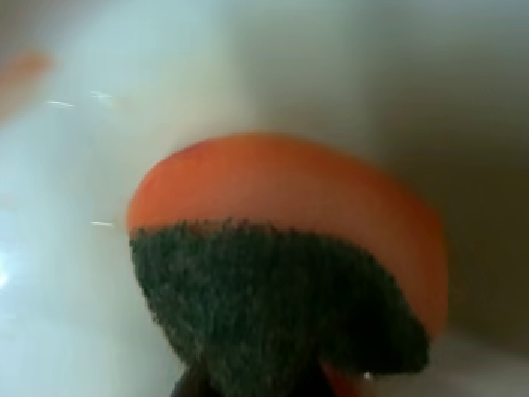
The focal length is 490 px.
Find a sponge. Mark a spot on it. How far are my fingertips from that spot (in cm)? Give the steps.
Where the fingertips would meet: at (251, 349), depth ≈ 9.5 cm
Sponge: at (288, 243), depth ≈ 8.1 cm
Ahead = object depth - fingertip depth = 8.1 - 9.5 = -1.4 cm
Right of the fingertips ≈ 0.6 cm
Down from the fingertips ≈ -2.3 cm
Straight-line distance = √(ahead² + right² + down²) = √((-1.4)² + 0.6² + (-2.3)²) = 2.8 cm
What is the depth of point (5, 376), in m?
0.10
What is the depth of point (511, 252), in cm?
10.3
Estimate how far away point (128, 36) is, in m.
0.08
